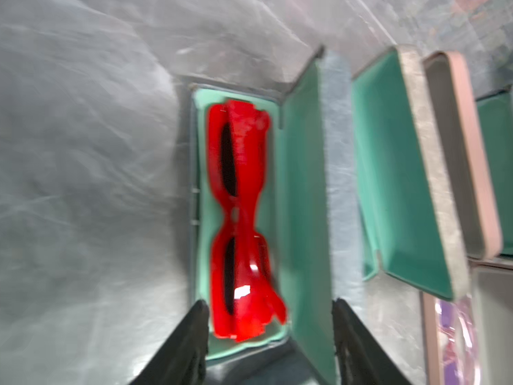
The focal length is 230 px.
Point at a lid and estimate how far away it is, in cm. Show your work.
Position in the image: (412, 227)
Edge pixels: (374, 60), (423, 290)
Size in the image = sqrt((423 - 374)^2 + (290 - 60)^2) = 235 px
True size: about 16.0 cm
Depth = focal length * true size / size in the image = 230 * 16.0 / 235 = 15.7 cm
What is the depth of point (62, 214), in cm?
12.6
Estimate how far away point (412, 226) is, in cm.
16.4
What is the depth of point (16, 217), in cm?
11.8
